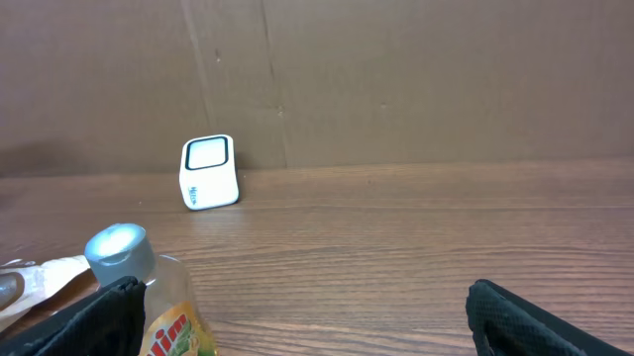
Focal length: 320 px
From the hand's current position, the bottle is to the left.
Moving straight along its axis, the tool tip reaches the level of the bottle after 0.067 m.
